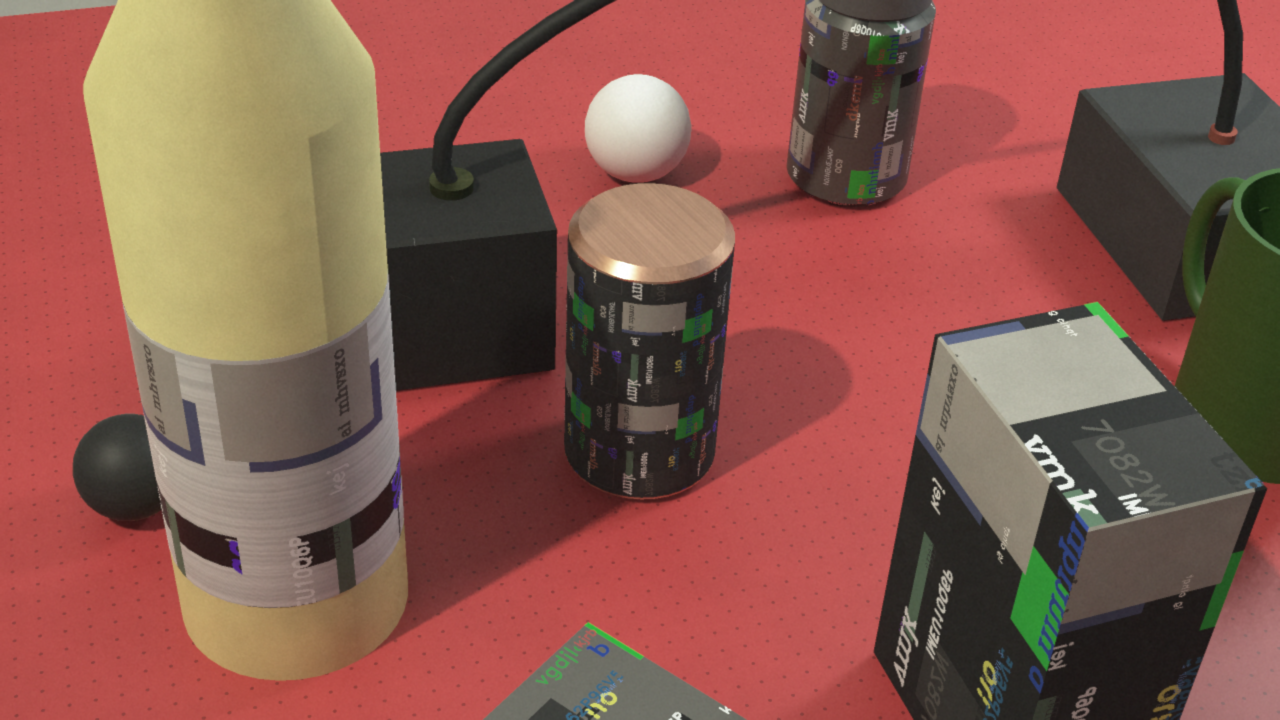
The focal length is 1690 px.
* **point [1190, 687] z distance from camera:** 563 millimeters
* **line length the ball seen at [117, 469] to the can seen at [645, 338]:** 215 millimeters
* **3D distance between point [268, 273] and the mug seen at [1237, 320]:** 414 millimeters
